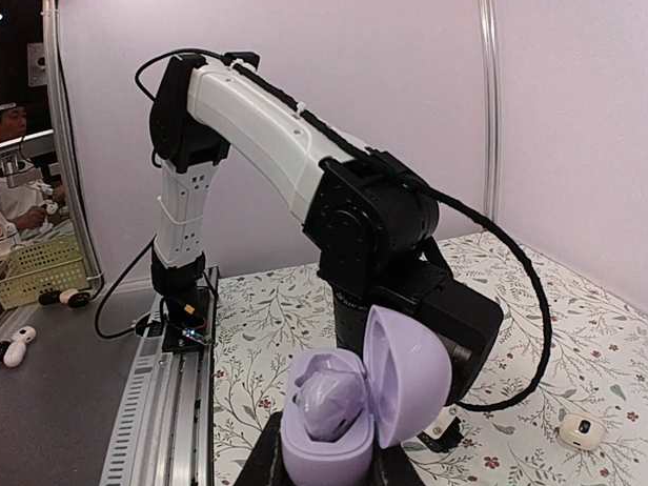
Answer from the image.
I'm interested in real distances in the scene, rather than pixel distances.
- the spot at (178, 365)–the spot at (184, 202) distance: 242 mm
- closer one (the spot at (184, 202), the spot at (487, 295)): The spot at (184, 202)
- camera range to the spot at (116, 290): 710 mm
